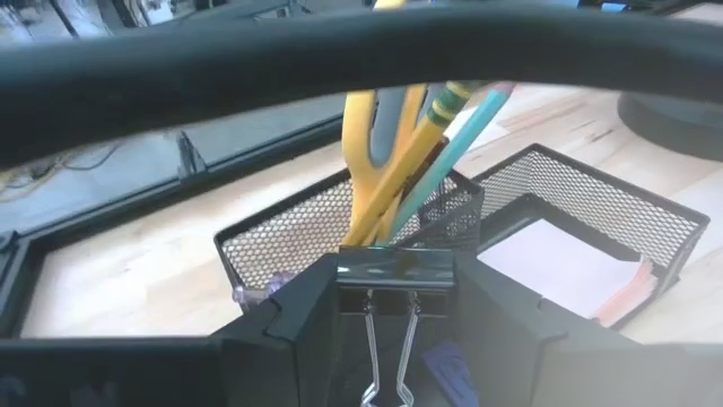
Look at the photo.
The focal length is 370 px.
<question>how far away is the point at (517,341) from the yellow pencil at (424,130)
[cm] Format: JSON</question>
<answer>{"answer_cm": 5.8}</answer>
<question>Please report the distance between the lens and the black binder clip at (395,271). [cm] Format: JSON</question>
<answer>{"answer_cm": 9.5}</answer>
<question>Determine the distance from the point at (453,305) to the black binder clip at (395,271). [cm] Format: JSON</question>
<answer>{"answer_cm": 1.8}</answer>
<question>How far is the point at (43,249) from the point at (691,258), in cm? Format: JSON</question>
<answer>{"answer_cm": 49.1}</answer>
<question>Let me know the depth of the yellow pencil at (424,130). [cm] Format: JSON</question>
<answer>{"answer_cm": 10.0}</answer>
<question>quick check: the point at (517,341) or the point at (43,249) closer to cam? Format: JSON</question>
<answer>{"answer": "point at (517,341)"}</answer>
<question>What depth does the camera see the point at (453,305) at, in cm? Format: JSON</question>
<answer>{"answer_cm": 9.5}</answer>
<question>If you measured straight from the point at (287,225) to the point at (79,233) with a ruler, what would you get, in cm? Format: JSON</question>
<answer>{"answer_cm": 27.9}</answer>
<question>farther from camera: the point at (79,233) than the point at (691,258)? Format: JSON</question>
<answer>{"answer": true}</answer>
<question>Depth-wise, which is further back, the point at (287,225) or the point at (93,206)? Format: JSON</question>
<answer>{"answer": "point at (93,206)"}</answer>
